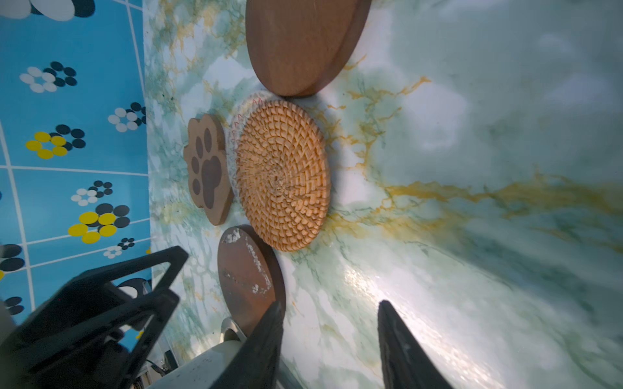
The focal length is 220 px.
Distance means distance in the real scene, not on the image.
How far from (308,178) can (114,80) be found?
0.537 meters

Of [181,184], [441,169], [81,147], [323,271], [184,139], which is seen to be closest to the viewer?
[441,169]

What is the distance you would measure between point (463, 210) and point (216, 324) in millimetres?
350

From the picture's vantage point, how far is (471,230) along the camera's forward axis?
101mm

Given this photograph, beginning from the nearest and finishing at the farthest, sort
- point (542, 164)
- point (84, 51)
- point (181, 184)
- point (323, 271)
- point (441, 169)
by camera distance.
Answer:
point (542, 164) → point (441, 169) → point (323, 271) → point (181, 184) → point (84, 51)

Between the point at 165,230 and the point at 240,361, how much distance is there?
0.460 m

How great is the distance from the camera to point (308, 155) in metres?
0.142

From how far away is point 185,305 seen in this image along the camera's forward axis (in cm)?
39.2

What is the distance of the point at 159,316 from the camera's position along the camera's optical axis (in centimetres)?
14.5

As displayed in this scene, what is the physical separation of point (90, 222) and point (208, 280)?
39.8cm

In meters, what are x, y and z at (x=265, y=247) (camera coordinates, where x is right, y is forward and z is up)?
(-0.058, 0.201, -0.051)

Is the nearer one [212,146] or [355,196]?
[355,196]

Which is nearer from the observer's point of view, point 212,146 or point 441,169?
point 441,169

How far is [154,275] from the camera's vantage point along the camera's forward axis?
51.5 centimetres

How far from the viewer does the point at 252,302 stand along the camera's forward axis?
21.4cm

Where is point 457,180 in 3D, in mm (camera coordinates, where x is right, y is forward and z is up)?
(60, 103, 4)

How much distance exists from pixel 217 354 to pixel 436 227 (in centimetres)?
25.4

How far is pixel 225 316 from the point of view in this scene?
28.7cm

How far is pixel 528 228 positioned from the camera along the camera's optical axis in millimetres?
89

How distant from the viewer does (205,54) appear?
244 mm

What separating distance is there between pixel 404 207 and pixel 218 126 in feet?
0.692

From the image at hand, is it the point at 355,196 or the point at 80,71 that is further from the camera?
the point at 80,71

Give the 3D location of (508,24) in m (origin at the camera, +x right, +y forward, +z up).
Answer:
(0.071, 0.086, 0.061)
